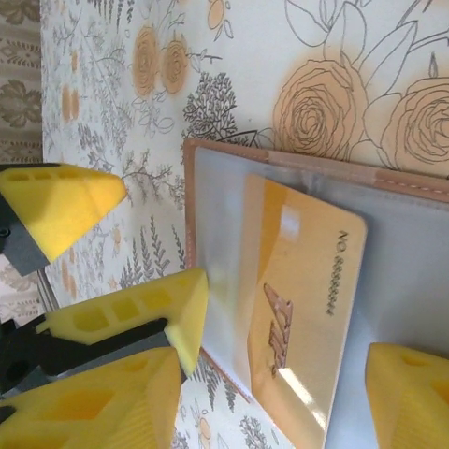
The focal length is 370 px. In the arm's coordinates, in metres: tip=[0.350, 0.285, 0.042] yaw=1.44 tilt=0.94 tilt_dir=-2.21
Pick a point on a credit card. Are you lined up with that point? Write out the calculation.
Credit card: at (296, 281)
Spot straight below the gripper: (332, 342)
Gap right in the image ~ -0.014 m
Gap up in the image ~ 0.016 m
Image right, in the arm's axes = (cos(yaw), sin(yaw)) = (cos(1.44), sin(1.44)) = (0.130, 0.991)
Image up, in the arm's axes = (-sin(yaw), cos(yaw)) = (-0.991, 0.130)
Move = gap right * image right + gap up * image up = -0.014 * (0.130, 0.991) + 0.016 * (-0.991, 0.130) = (-0.018, -0.012) m
Target = tip + move = (0.350, 0.285) + (-0.018, -0.012) = (0.332, 0.273) m
Length of the move = sqrt((-0.018)**2 + (-0.012)**2) = 0.022 m
Lined up (within 0.02 m)? 0.022 >= 0.02, so no
